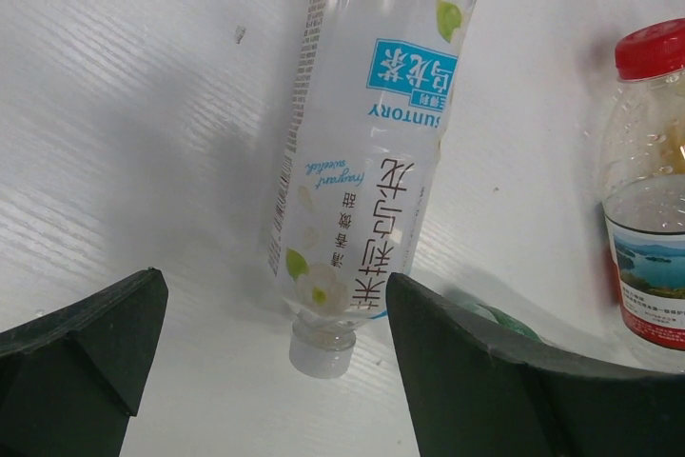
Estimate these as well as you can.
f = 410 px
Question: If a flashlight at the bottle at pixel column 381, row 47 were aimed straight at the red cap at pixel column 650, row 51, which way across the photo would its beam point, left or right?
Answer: right

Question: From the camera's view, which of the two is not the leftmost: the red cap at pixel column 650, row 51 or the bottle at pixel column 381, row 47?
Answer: the red cap

